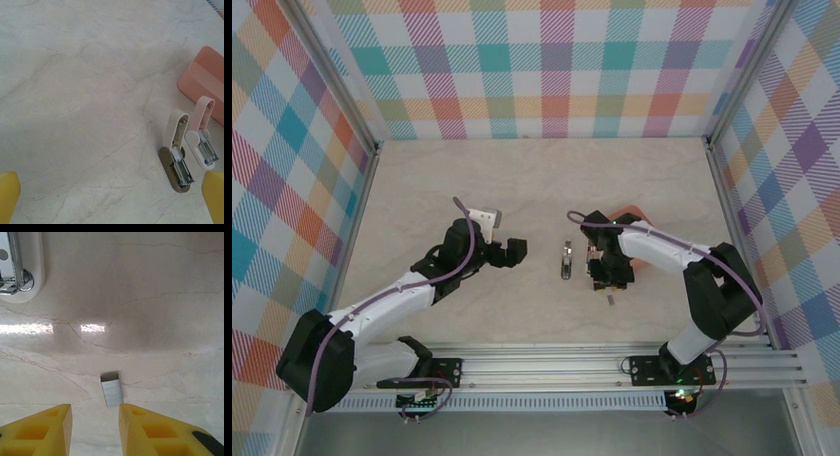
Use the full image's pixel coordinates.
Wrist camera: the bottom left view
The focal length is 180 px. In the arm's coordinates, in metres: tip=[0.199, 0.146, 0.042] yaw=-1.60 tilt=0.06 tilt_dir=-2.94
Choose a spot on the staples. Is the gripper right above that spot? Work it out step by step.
Staples: at (111, 391)
Spot straight below the gripper: (93, 370)
Error right in the image ≈ 0.012 m
Error up in the image ≈ -0.017 m
Image right, in the arm's axes = (cos(yaw), sin(yaw)) = (cos(-1.60), sin(-1.60)) = (-0.029, -1.000)
Image up, in the arm's axes = (-sin(yaw), cos(yaw)) = (1.000, -0.029)
Move = error right × image right + error up × image up = 0.012 × (-0.029, -1.000) + (-0.017) × (1.000, -0.029) = (-0.017, -0.012) m
New position = tip + move = (0.199, 0.146) + (-0.017, -0.012) = (0.182, 0.134) m
Length of the move = √((-0.017)² + (-0.012)²) = 0.021 m
Lined up (within 0.02 m)? 0.021 ≥ 0.02, so no
